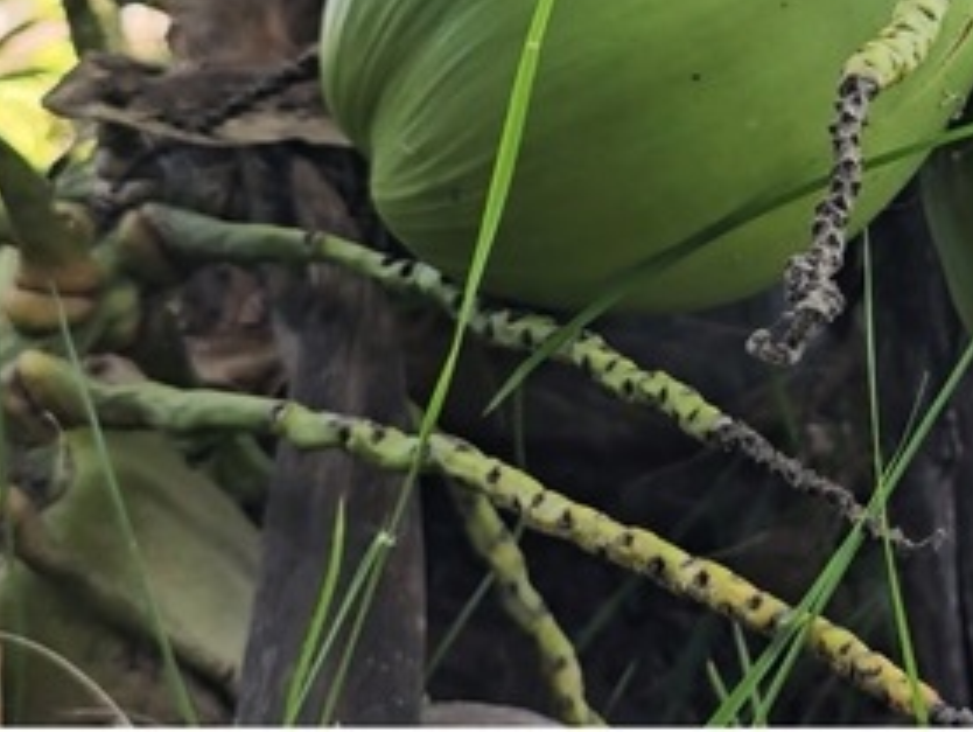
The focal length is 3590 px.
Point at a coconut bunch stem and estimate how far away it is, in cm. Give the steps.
Location: (488, 485)
Edge pixels: (33, 351), (971, 716)
Size in pixels = √((971 - 33)² + (716 - 351)²) = 1007 px
Real size ≈ 27.8 cm
Distance from the camera = focal length × real size / size in pixels = 3590 × 27.8 / 1007 = 99.1 cm
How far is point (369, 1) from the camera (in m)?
1.073
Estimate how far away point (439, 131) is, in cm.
105.2
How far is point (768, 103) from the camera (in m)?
1.019
